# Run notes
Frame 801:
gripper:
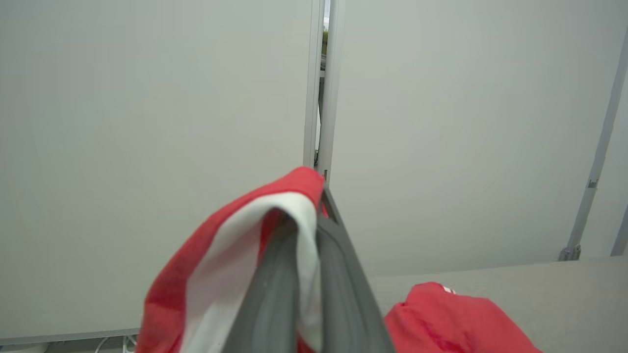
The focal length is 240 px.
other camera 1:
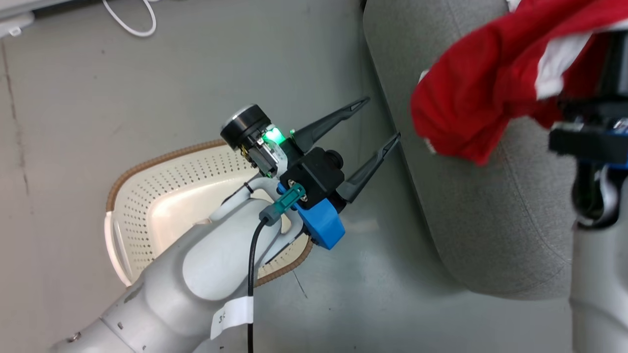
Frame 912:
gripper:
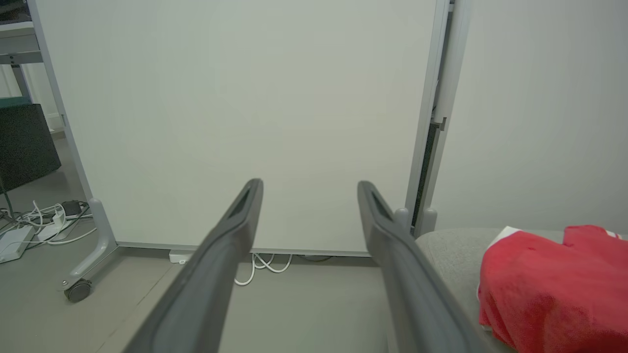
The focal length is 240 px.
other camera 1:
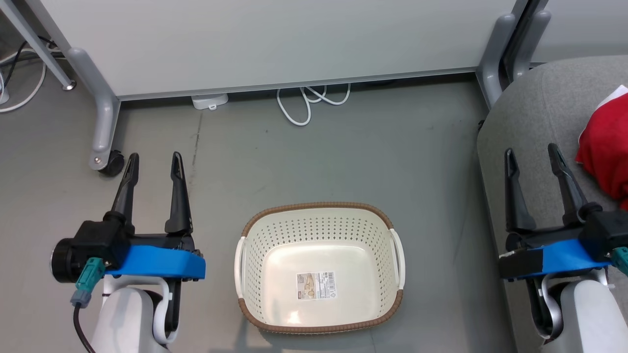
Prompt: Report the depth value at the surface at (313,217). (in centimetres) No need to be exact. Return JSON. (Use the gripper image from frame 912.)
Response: {"value_cm": 73}

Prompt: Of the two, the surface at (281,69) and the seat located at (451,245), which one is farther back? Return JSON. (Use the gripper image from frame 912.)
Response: {"value": "surface at (281,69)"}

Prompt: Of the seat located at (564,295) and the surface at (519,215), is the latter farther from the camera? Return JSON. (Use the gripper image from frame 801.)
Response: {"value": true}

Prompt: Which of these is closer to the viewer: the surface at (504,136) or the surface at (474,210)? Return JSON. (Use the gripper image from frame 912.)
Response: {"value": "surface at (504,136)"}

